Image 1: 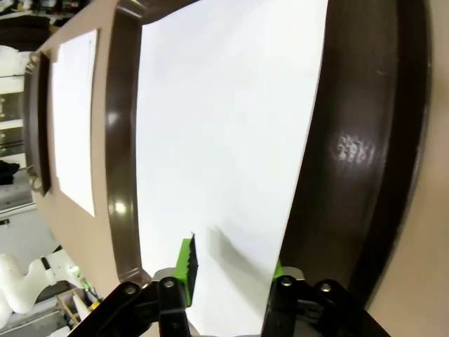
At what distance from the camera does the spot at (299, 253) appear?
0.169 m
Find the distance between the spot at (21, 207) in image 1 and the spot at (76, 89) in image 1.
4.807 m
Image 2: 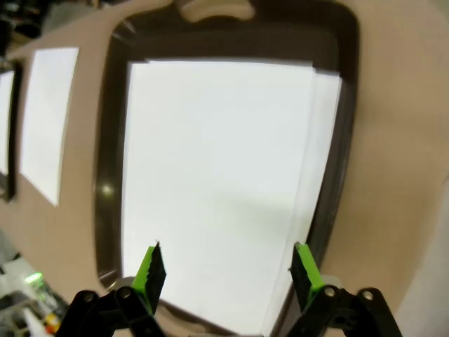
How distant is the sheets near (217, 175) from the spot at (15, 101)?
0.590 m
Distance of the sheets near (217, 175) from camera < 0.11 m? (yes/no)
No
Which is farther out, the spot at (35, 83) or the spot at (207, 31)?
The spot at (35, 83)
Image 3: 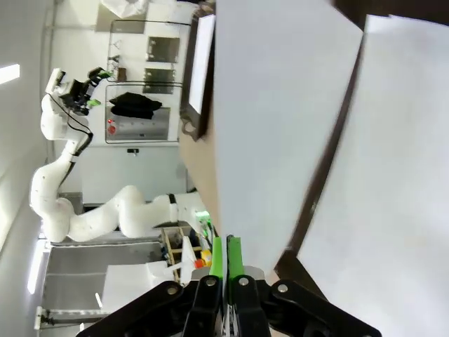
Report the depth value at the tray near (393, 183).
0.182 m
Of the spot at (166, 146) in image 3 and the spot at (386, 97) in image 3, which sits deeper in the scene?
The spot at (166, 146) in image 3
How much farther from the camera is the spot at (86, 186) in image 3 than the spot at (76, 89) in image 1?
4.380 m
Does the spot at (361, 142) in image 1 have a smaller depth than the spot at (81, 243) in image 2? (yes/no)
Yes
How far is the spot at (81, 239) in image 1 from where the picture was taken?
0.474 m
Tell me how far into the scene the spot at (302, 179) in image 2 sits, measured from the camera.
0.220 m
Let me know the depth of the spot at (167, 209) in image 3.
0.974 m
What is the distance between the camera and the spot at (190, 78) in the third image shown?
0.829 m
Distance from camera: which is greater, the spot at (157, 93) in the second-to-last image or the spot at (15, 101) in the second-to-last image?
The spot at (15, 101) in the second-to-last image
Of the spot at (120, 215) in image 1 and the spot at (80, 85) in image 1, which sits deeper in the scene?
The spot at (80, 85) in image 1
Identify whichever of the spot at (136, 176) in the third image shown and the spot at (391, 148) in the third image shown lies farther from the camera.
The spot at (136, 176) in the third image shown
